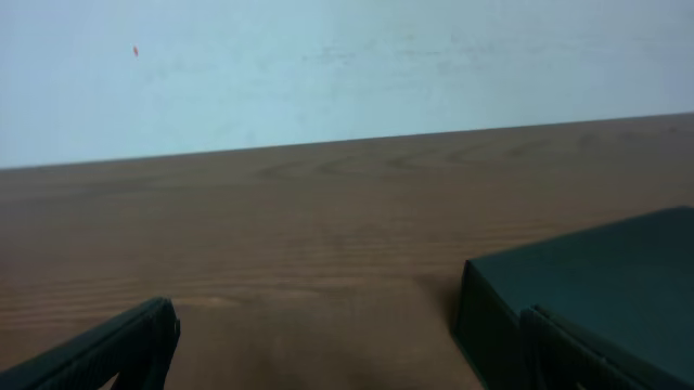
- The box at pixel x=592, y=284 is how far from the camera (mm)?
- Approx. 217 millimetres.
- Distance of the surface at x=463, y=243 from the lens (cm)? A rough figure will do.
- Approx. 37 centimetres.
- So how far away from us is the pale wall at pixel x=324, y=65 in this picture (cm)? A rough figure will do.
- Approx. 56 centimetres.
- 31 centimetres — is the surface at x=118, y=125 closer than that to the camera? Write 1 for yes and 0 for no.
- 0
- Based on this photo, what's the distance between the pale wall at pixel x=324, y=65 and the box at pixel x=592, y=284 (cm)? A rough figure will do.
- Approx. 47 centimetres.
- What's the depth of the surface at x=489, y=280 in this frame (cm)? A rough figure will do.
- Approx. 22 centimetres.
